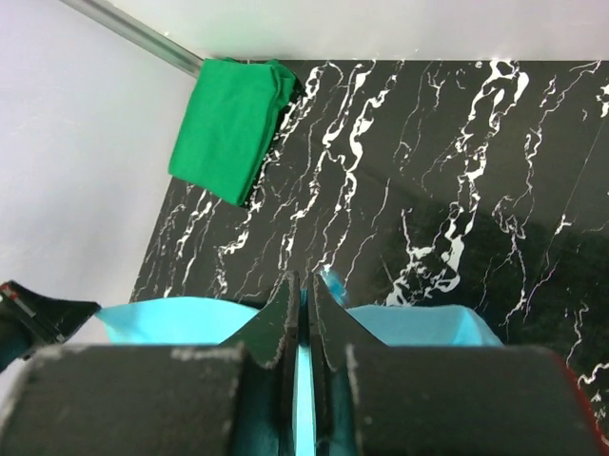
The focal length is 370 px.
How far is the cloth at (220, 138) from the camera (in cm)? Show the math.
Actual size ~ 19.7 cm
Edges: (200, 186), (253, 64)
Size in the image = sqrt((253 - 200)**2 + (186 - 64)**2) = 133 px
Depth = focal length * actual size / size in the image = 370 * 19.7 / 133 = 54.8 cm
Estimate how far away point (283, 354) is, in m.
0.071
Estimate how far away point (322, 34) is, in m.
0.419
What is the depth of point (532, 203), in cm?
29.9
